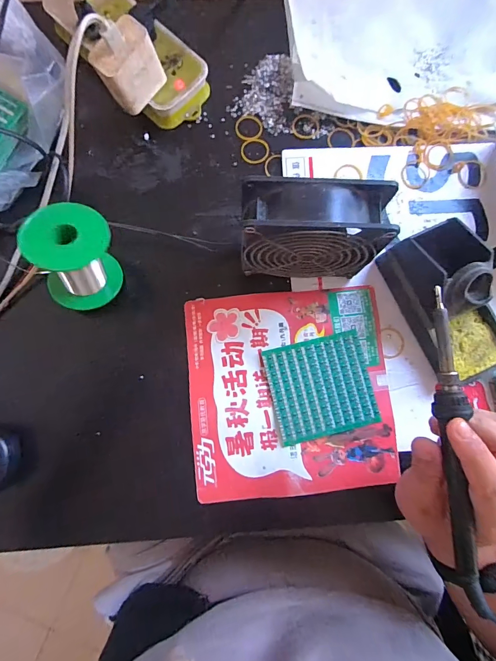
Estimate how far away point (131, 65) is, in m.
0.324
